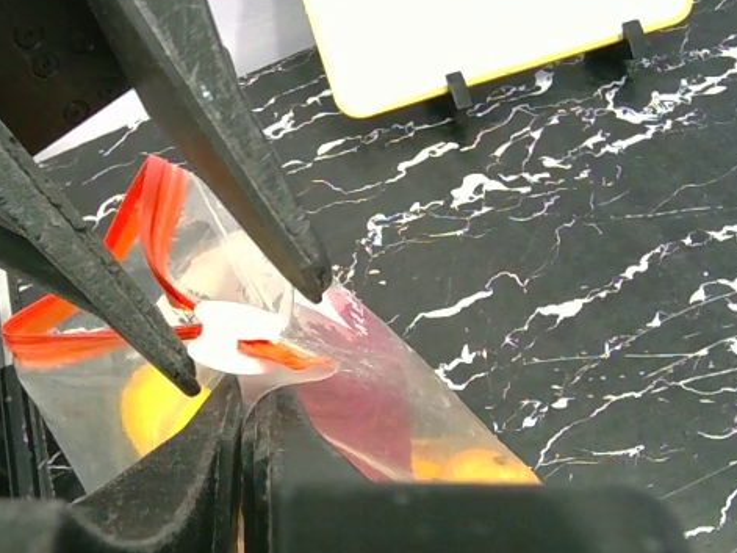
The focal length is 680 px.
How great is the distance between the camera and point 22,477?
40.6 centimetres

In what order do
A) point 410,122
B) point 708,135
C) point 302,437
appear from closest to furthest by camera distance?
1. point 302,437
2. point 708,135
3. point 410,122

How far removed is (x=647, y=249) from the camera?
0.471 m

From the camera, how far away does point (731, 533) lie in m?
0.353

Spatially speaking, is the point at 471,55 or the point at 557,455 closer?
the point at 557,455

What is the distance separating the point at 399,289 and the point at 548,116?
0.666 ft

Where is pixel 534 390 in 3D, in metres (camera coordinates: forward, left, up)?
(0.414, -0.097, -0.068)

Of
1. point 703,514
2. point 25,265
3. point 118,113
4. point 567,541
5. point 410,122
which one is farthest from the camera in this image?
point 118,113

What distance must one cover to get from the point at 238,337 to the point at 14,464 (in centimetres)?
36.5

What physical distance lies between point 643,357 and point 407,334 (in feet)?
0.460

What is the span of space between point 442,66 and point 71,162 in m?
0.346

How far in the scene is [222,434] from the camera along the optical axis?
3.96 inches

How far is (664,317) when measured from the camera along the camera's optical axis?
43.7cm

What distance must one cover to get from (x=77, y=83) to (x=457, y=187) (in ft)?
1.313

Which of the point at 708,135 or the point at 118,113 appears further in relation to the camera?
the point at 118,113

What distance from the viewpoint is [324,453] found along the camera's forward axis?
94 millimetres

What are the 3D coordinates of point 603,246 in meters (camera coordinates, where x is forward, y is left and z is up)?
(0.477, -0.155, 0.019)

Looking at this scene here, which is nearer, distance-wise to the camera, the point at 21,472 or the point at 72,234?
the point at 72,234

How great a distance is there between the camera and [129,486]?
3.15 inches

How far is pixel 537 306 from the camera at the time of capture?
45.2 centimetres

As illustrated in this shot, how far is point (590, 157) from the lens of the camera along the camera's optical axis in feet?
1.743

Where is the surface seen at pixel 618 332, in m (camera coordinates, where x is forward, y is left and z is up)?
(0.434, -0.151, -0.035)

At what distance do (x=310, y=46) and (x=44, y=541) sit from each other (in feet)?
2.332
